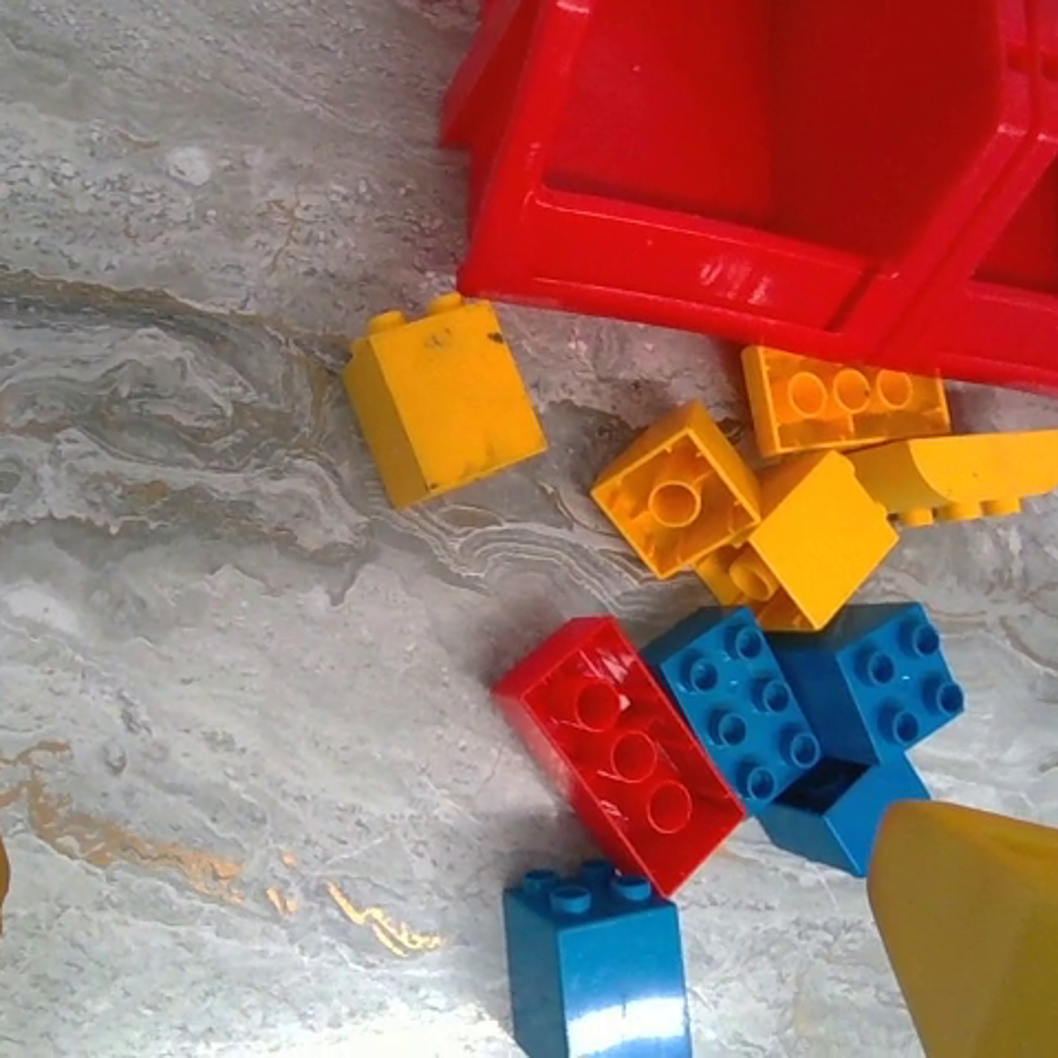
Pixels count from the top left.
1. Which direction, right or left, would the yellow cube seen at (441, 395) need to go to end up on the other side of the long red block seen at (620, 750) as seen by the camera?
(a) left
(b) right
b
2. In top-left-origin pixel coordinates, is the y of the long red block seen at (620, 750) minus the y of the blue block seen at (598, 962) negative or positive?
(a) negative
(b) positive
a
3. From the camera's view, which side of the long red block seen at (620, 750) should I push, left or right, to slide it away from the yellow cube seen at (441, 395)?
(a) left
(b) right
a
